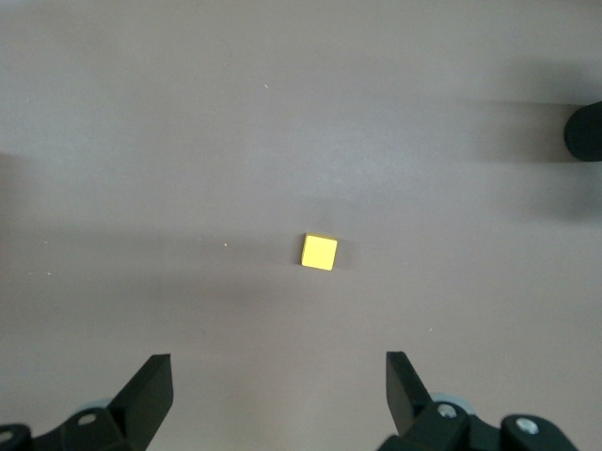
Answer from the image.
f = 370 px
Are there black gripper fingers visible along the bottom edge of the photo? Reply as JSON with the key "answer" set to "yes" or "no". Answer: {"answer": "yes"}
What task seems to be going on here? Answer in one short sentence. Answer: A gripper seems to be getting ready to pick up a small object.
camera to the spot at column 298, row 240 distance pls
Use inches. Number only. Answer: 24.8
Quick check: how far is the spot at column 214, row 120 from the block at column 319, row 253 in inches? Number only. Answer: 11.0
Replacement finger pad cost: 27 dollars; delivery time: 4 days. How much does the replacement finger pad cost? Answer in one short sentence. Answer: The replacement finger pad costs 27 dollars.
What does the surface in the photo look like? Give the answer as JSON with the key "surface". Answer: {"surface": "a plain, smooth grey surface"}
what depth is the block at column 319, row 253 at
Use inches. Number only. Answer: 22.9
Depth of the spot at column 530, row 116 from the viewer in inches? Number only. Answer: 23.9
